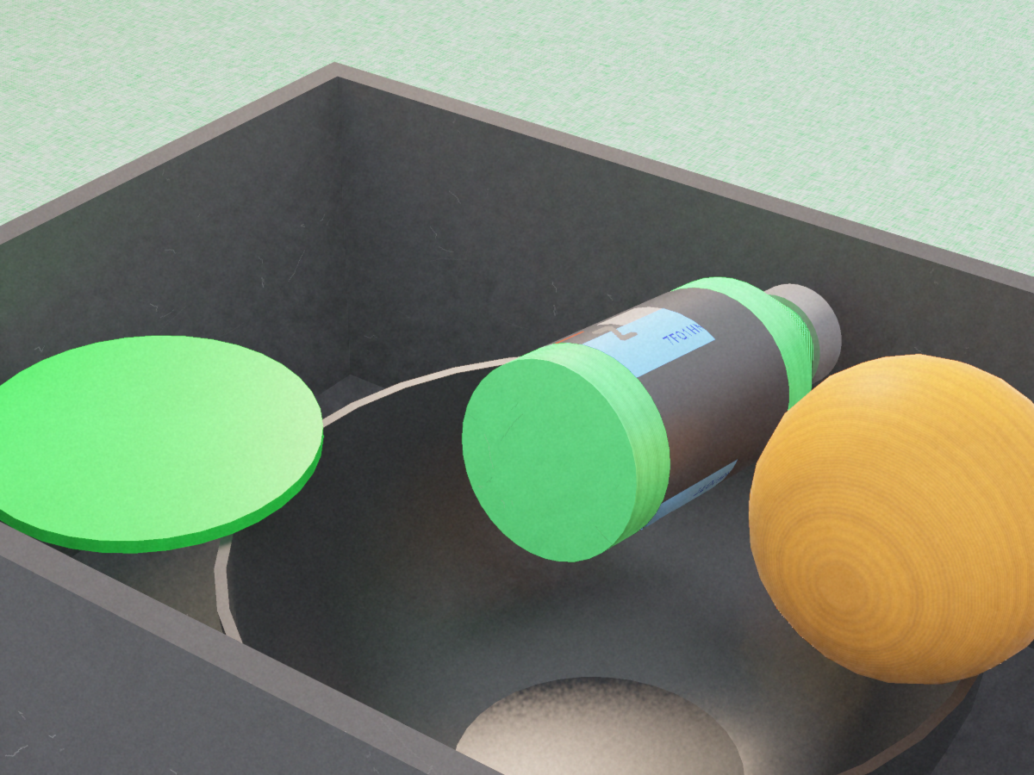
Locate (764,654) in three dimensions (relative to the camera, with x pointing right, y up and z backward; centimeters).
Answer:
(7.2, -7.7, -60.6)

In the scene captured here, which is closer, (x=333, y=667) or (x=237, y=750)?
(x=237, y=750)

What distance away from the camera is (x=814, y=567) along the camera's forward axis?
18.53 inches

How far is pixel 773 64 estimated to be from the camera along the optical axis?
2.93 metres

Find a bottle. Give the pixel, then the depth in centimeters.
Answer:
(641, 412), 50.0 centimeters

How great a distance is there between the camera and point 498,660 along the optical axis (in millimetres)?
613

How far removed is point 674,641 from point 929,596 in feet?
0.55

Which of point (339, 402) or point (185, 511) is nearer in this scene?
point (185, 511)

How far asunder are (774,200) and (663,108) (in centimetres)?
220.8

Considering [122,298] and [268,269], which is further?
[268,269]

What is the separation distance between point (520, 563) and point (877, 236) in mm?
143

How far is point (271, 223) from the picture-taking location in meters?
0.70

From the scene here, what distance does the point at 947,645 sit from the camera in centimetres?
46.6

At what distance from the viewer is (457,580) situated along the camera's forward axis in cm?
61.9

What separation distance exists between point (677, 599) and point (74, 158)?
2.16 metres

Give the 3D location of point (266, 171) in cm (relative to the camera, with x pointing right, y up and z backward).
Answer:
(-8.2, 7.1, -68.6)

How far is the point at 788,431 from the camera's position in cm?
48.3

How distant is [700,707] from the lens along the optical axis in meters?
0.60
